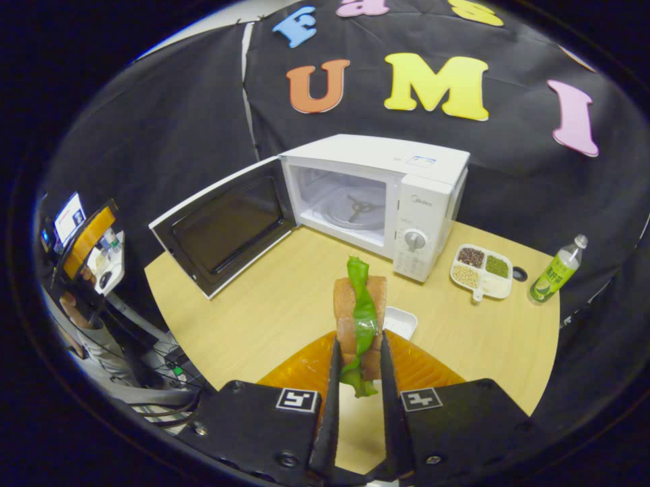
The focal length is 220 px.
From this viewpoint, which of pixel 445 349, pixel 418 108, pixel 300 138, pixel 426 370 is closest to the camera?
pixel 426 370

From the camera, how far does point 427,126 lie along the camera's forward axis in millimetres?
546

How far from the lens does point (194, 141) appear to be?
2.885 ft

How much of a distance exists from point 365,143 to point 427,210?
0.358 m

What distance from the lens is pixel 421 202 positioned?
0.317m

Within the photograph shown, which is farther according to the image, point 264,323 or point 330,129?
point 330,129

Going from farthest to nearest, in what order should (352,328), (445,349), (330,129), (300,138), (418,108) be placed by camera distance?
(300,138) > (330,129) > (418,108) > (445,349) > (352,328)

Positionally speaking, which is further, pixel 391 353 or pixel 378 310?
pixel 378 310

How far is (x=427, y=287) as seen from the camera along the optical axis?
433mm

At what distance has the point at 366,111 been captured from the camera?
625 millimetres

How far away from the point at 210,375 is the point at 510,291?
0.720 meters

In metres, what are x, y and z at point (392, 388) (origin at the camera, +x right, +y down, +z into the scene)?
(0.026, 0.071, 0.069)

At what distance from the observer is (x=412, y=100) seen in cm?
51.2

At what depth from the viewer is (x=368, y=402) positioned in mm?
254

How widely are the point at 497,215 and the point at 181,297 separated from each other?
1.051 metres

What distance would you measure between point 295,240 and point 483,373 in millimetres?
609

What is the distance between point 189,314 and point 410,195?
591 millimetres

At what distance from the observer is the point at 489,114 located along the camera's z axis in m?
0.383

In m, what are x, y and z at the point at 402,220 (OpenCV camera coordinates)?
(0.138, -0.047, 0.366)

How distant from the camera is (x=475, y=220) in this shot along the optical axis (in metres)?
0.633

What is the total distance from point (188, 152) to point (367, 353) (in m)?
1.273

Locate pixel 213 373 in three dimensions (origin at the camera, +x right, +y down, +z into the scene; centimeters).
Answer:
(-24.1, 29.5, 32.2)
